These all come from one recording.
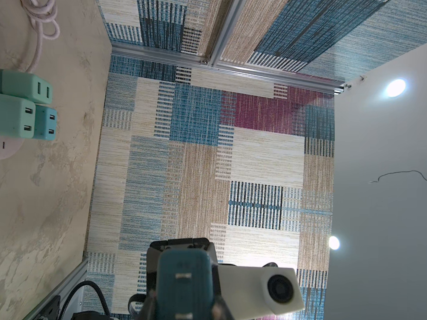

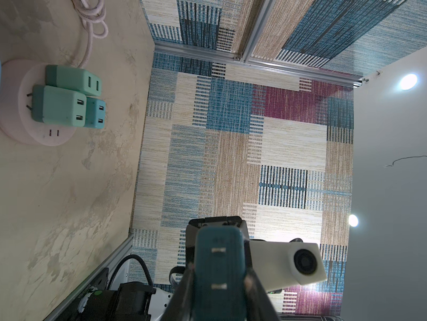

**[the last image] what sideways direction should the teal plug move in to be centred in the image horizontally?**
right

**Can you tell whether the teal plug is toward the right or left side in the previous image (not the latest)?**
left

